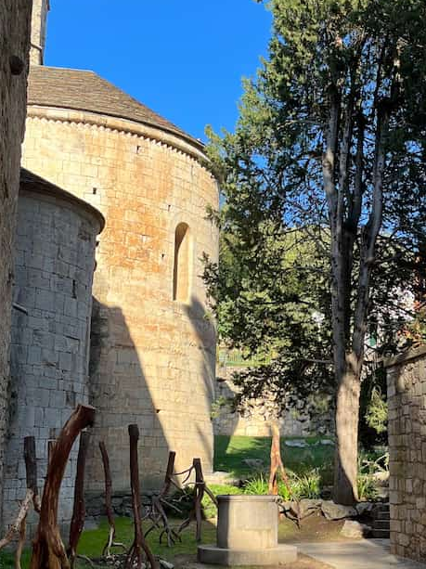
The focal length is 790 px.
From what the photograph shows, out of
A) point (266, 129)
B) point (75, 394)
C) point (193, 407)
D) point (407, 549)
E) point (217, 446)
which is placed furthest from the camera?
point (217, 446)

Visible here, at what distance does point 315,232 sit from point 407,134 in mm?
2642

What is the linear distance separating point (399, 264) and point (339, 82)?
3.67 m

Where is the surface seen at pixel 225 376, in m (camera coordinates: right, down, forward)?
(0.53, 3.66, 31.08)

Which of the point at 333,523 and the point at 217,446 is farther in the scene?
the point at 217,446

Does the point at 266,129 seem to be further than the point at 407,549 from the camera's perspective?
Yes

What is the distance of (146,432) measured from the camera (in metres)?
17.7

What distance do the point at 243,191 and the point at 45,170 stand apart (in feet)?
17.4

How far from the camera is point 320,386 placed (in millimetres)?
15125

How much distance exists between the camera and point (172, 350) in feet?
60.5

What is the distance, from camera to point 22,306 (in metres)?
11.9

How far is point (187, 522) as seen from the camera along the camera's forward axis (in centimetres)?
1272

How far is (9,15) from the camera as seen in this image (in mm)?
6890

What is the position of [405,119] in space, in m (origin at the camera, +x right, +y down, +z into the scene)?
(3.64, -3.11, 14.82)

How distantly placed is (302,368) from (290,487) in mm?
2375

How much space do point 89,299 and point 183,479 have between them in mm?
5978

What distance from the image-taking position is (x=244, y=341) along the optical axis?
14871 mm

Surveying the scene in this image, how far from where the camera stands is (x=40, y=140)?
18.3 metres

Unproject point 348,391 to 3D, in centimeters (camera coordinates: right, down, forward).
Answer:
(246, 194, 1408)

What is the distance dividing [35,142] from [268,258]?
21.6 ft

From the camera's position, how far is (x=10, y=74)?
7401mm

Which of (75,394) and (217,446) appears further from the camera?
(217,446)

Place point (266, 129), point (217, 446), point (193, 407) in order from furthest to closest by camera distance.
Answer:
point (217, 446) → point (193, 407) → point (266, 129)
